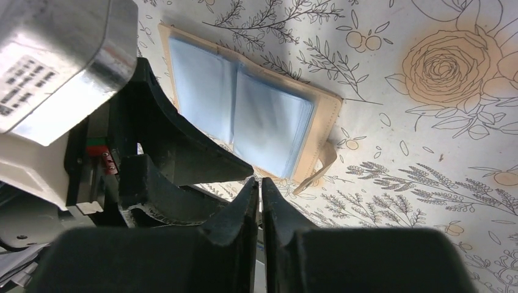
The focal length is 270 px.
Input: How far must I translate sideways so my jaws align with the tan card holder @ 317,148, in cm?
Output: right: 4.5cm
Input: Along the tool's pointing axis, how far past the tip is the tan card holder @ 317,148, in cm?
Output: 5.4cm
